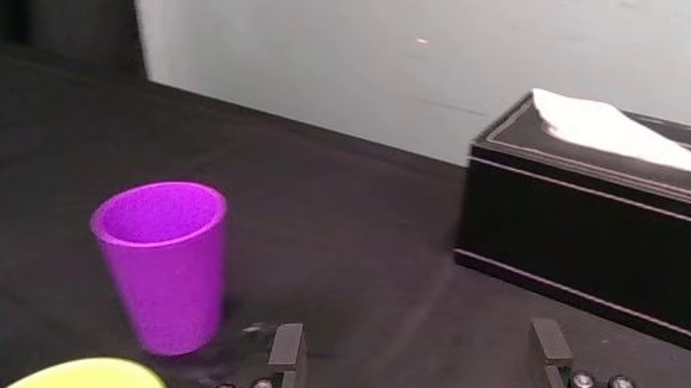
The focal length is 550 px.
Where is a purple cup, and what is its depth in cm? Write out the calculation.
Position in the image: (158, 230)
Endpoints: (147, 186), (210, 338)
Span in the image = √((210 − 147)² + (338 − 186)²) = 165 px
True span ≈ 9.3 cm
Distance from the camera = focal length × true span ÷ span in the image = 550 × 9.3 ÷ 165 = 31.0 cm
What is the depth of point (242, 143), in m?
0.55
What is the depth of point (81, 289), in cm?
34.9
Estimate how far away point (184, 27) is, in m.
1.01
